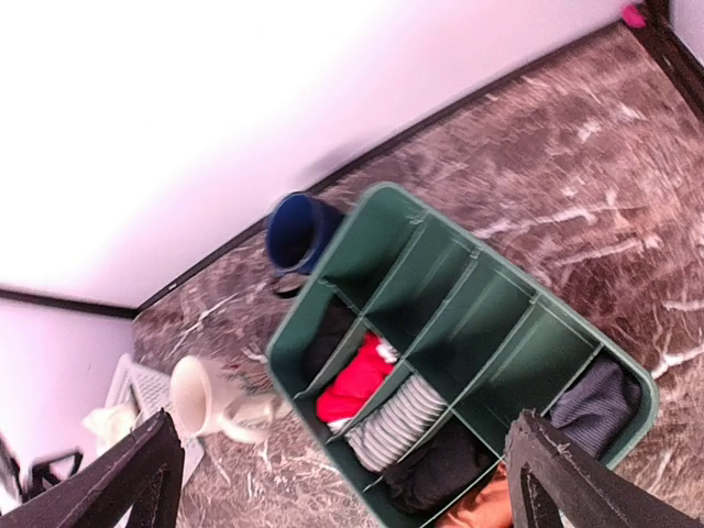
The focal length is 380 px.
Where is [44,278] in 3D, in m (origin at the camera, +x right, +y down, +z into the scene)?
(-0.644, 0.033, 0.641)

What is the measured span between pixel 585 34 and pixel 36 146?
0.66 metres

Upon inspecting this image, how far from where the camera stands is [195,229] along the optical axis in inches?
23.78

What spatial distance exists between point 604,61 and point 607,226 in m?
0.18

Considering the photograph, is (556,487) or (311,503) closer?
(556,487)

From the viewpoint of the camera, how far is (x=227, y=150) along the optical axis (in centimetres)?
44.0

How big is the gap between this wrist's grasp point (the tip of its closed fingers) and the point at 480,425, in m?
0.23

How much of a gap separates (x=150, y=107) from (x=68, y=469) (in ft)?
1.60

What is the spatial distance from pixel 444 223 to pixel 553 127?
169 millimetres

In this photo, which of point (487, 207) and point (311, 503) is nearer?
point (487, 207)

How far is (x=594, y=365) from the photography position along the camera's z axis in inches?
8.86

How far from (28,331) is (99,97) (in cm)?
68.6

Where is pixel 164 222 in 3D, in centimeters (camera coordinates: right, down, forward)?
(-28.7, -6.6, 56.2)

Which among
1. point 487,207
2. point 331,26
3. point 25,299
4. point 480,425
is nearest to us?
point 480,425

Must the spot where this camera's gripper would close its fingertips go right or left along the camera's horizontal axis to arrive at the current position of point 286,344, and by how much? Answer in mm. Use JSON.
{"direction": "left", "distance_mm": 61}

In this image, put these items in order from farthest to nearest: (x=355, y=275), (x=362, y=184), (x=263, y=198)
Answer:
1. (x=263, y=198)
2. (x=362, y=184)
3. (x=355, y=275)

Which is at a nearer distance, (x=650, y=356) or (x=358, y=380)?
(x=650, y=356)

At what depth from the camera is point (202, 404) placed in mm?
418

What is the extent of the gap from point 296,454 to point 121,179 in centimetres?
43.4

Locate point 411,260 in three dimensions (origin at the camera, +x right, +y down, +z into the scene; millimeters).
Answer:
(63, -3, 335)

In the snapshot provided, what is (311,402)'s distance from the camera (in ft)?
1.21

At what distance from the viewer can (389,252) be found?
1.286ft

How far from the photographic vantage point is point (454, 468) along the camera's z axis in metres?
0.27

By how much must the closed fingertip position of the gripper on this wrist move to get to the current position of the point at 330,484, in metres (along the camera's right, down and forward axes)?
(-0.014, 0.219, 0.316)

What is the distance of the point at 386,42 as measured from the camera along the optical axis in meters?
0.33

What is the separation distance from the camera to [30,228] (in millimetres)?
472

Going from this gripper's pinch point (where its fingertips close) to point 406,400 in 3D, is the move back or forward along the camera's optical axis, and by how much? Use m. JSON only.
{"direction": "forward", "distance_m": 0.225}
